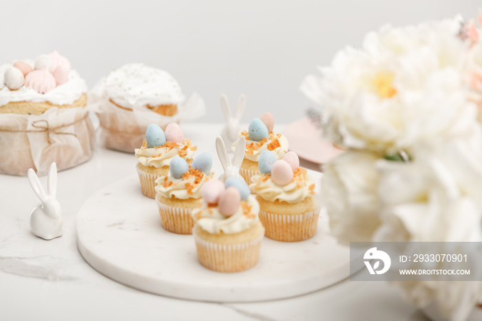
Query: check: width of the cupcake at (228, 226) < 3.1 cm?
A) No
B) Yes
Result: A
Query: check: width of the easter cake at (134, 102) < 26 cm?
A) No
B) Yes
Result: B
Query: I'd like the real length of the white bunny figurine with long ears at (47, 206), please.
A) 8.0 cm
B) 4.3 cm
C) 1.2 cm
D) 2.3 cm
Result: A
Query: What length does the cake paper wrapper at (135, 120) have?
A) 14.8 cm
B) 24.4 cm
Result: A
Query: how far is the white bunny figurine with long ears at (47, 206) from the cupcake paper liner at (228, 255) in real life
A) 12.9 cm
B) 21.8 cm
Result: B
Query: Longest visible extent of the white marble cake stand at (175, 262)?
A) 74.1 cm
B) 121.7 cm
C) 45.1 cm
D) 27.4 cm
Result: D
